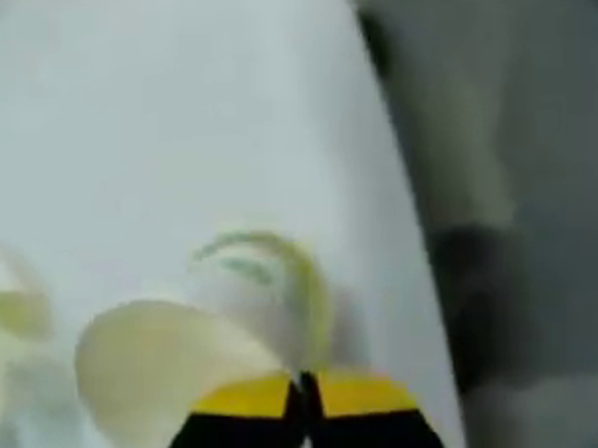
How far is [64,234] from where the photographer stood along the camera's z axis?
0.30 meters

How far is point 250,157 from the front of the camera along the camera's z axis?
0.29 metres

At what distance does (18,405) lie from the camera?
0.685 feet

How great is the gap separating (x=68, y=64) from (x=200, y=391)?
386mm

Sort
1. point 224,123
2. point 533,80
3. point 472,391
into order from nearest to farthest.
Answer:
point 533,80
point 472,391
point 224,123

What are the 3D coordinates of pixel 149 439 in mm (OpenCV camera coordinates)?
(-42, 63, 105)

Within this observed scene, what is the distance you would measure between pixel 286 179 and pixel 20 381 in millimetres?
225

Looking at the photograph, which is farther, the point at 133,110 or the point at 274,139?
the point at 133,110

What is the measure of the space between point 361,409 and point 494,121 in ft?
0.64

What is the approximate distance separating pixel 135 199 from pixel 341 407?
251mm

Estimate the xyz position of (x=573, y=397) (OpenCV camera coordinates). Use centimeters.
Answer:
(13.8, 9.1, 16.8)

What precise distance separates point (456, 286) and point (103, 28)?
15.45 inches

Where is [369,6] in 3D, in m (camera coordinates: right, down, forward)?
(0.056, -0.170, 0.298)

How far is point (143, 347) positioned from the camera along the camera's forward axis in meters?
0.10

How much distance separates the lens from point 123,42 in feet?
1.14

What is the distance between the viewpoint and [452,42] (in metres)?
0.24

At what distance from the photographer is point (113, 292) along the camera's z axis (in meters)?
0.28

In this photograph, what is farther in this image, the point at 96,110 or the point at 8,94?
the point at 8,94

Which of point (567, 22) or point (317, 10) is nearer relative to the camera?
point (567, 22)

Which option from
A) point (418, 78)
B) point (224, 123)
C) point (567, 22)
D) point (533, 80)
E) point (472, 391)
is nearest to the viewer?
point (567, 22)

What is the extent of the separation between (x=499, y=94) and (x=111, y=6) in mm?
380

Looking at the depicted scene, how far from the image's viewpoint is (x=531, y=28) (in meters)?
0.18

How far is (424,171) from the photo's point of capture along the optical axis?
0.27 metres
